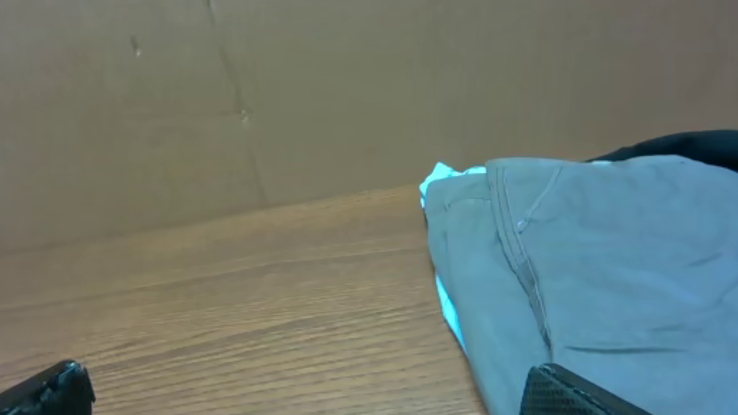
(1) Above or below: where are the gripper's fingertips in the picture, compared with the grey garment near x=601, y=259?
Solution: Below.
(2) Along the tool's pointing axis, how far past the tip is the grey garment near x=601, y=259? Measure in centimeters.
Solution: 21 centimeters.
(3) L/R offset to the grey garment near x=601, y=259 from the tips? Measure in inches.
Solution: Right 8 inches.
